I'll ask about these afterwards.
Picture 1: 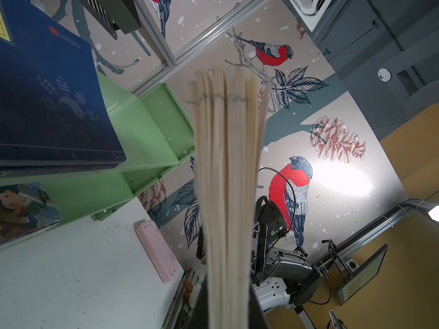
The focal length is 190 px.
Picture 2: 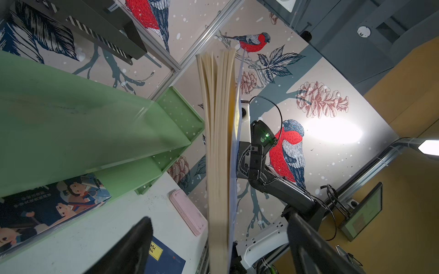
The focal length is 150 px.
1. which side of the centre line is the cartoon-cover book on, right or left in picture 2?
Left
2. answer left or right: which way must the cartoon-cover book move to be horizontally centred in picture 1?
Right
